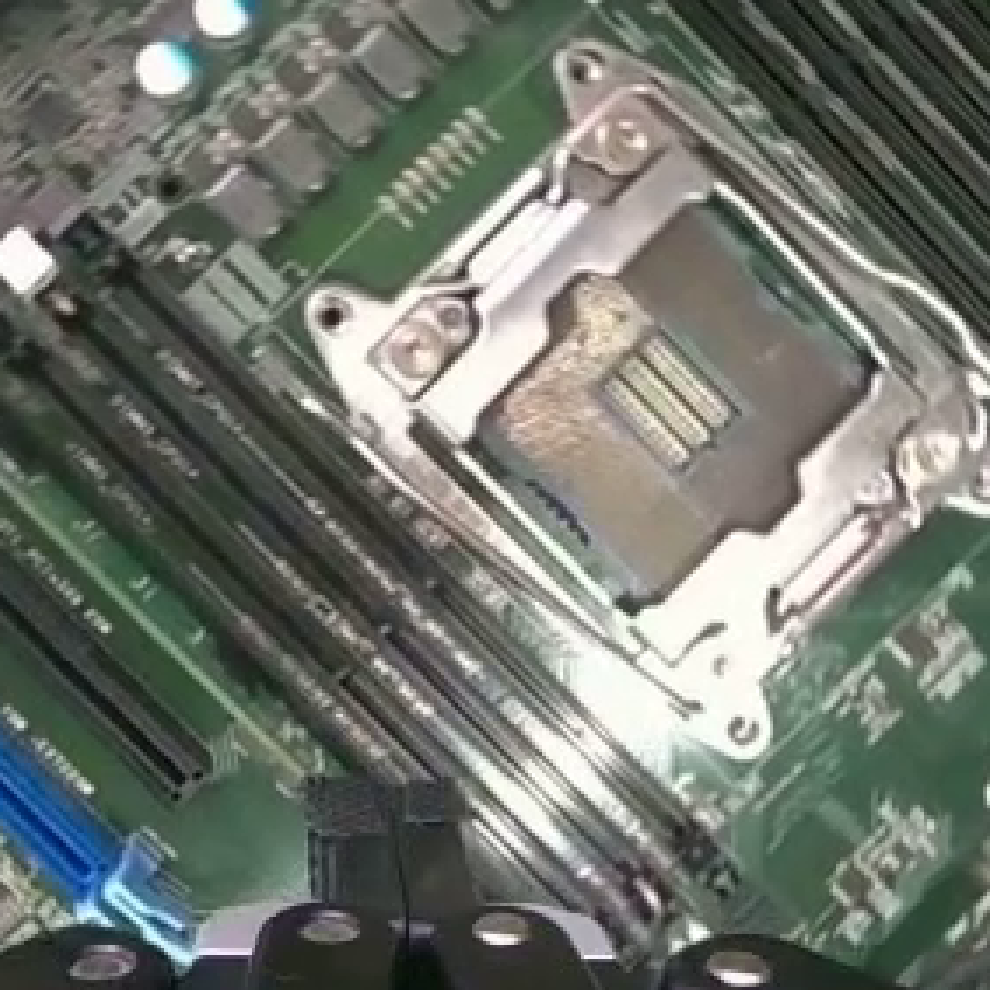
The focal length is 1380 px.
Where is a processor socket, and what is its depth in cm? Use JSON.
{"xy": [655, 386], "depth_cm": 22.0}
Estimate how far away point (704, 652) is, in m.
0.220
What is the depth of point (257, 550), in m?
0.221
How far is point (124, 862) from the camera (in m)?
0.212
